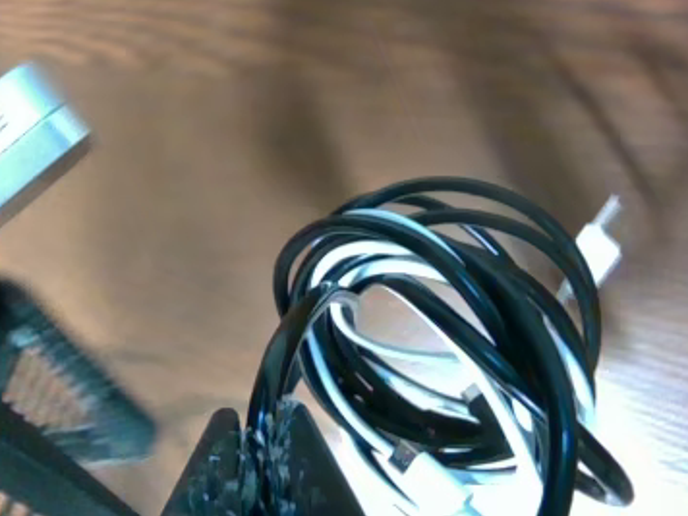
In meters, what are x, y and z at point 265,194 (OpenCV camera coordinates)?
(-0.044, -0.036, 0.347)

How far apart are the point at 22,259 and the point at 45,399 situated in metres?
0.30

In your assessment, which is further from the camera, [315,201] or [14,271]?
[14,271]

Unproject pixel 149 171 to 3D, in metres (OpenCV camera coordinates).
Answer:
(-0.126, -0.056, 0.391)

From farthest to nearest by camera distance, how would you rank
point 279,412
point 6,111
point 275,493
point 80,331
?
point 80,331
point 6,111
point 279,412
point 275,493

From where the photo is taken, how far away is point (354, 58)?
0.32 meters

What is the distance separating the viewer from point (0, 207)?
0.14 m

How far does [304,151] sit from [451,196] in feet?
0.28

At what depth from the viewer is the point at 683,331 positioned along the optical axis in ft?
0.83

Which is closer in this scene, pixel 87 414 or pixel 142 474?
pixel 87 414

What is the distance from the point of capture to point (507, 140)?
28.3cm

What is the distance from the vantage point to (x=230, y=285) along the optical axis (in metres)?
0.36

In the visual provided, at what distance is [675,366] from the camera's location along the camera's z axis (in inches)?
10.03

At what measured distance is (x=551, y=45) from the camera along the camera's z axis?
10.78 inches

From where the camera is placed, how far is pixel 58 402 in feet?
0.67

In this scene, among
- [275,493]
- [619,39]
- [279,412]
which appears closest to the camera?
[275,493]

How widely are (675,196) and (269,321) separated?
196mm

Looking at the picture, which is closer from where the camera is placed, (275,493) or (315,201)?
(275,493)

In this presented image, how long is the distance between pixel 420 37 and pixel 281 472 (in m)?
0.27

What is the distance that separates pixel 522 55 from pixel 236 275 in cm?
18.5

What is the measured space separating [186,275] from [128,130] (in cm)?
11.0

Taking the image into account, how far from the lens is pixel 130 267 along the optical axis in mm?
402

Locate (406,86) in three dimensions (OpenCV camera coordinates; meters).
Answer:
(0.029, -0.082, 0.305)
